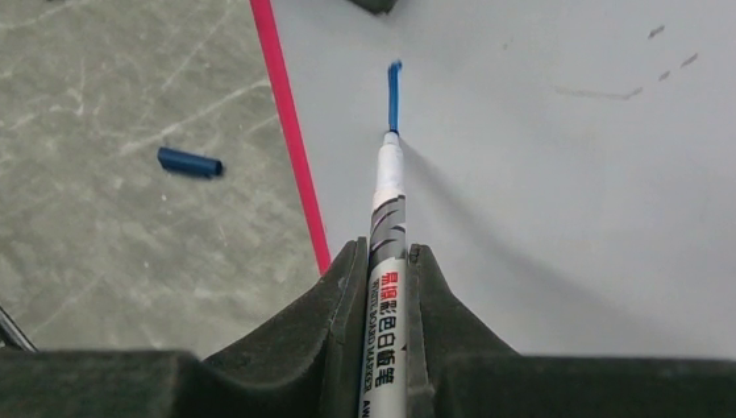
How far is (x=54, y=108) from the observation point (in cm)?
41.3

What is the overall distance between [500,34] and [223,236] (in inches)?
10.36

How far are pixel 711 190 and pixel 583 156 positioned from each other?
45 millimetres

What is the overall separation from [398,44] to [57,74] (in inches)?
13.77

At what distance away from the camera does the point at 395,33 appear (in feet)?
0.524

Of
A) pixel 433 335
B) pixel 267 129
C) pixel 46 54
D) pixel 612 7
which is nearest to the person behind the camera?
pixel 433 335

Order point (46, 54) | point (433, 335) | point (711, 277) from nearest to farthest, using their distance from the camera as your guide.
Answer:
point (433, 335)
point (711, 277)
point (46, 54)

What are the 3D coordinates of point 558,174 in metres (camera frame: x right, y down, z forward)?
(0.064, -0.011, 0.186)

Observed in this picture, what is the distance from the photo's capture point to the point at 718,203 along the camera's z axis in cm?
18.3

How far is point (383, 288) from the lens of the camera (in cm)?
13.0

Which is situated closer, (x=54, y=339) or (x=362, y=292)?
(x=362, y=292)

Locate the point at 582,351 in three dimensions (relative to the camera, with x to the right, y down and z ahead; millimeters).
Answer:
(96, 63, 251)

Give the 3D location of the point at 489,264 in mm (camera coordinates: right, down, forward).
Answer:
(47, 21, 220)

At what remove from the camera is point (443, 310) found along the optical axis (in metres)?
0.097

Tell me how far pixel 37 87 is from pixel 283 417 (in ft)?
1.457

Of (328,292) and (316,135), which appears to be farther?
(316,135)

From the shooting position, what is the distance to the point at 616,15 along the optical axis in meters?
0.146

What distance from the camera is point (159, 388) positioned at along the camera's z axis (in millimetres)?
35

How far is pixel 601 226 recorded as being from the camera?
0.198m

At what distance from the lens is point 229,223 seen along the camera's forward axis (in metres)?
0.377

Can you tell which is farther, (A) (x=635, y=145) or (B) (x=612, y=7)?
(A) (x=635, y=145)

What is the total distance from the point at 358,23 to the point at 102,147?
0.986 ft

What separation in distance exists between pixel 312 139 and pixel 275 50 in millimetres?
32
